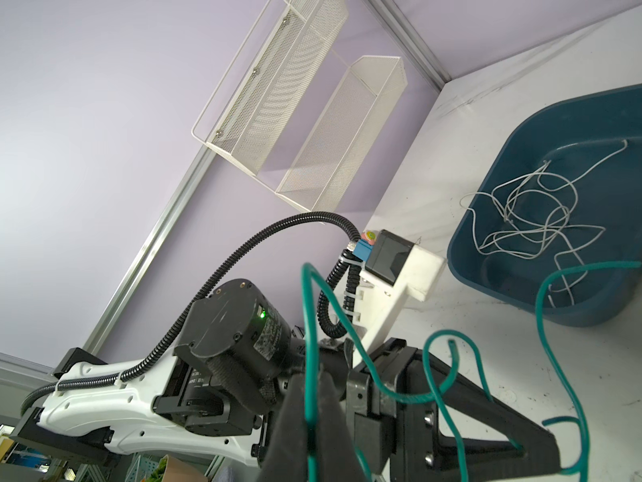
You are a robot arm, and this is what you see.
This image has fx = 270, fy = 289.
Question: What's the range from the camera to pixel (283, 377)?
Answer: approx. 7.8 in

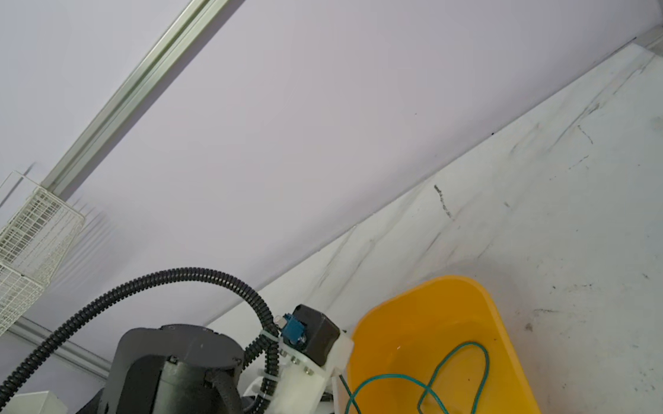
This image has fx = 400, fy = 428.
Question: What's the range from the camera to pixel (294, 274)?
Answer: approx. 27.9 in

